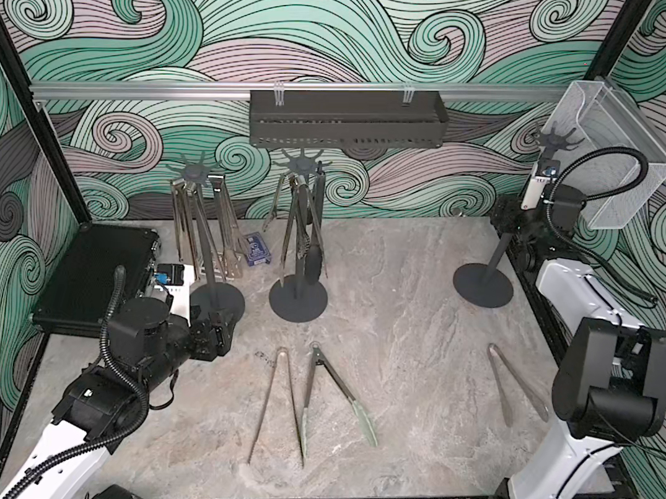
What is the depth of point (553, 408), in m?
0.554
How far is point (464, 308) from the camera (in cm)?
105.8
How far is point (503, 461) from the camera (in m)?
0.836
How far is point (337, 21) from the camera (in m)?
0.875
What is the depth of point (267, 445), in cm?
85.8
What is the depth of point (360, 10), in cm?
86.4
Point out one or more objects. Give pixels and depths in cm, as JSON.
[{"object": "steel tongs", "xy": [184, 189], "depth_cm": 73.2}, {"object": "aluminium rail", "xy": [39, 91], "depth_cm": 96.5}, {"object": "blue card box", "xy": [256, 251], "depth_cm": 114.7}, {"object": "green tipped tongs", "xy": [316, 356], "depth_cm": 96.1}]
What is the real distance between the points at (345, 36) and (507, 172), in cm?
57.7
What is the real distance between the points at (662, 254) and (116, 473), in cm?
106.0
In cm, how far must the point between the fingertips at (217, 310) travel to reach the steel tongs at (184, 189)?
20.4
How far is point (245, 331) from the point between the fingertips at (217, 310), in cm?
28.8
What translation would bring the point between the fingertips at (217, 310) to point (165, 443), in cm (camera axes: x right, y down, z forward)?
-11.6, 26.8, 11.9
